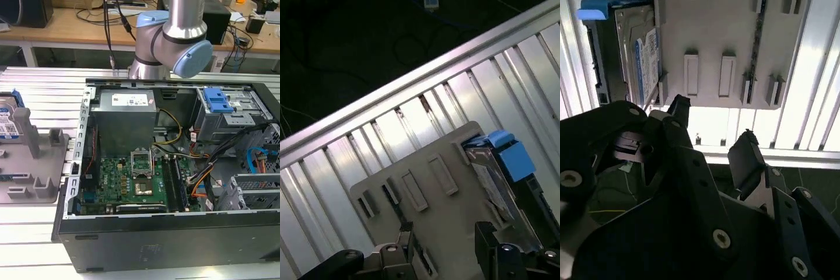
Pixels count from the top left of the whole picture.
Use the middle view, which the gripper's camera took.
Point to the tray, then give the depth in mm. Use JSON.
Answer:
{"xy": [420, 169], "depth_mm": 324}

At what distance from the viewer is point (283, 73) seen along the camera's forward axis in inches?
46.45

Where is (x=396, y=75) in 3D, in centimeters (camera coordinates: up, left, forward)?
(32.1, 11.4, 116.5)

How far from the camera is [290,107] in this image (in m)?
1.179

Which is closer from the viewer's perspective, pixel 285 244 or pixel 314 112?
pixel 285 244

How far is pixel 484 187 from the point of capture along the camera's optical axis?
0.952 ft

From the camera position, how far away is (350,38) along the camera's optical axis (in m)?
1.168

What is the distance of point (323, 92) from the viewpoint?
117.2cm

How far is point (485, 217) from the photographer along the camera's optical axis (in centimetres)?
31.9

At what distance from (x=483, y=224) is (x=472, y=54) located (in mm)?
275

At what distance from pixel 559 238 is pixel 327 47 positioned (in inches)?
49.92

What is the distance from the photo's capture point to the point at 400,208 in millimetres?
324

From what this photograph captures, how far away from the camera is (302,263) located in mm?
332

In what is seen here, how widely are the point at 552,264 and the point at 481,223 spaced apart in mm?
52

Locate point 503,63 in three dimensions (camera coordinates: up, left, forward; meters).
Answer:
(0.112, -0.123, 0.336)

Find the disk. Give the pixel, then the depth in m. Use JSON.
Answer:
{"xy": [495, 175], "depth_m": 0.200}

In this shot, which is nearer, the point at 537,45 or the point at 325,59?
the point at 537,45

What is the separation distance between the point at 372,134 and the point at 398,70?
89.4 cm

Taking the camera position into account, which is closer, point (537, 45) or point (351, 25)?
point (537, 45)
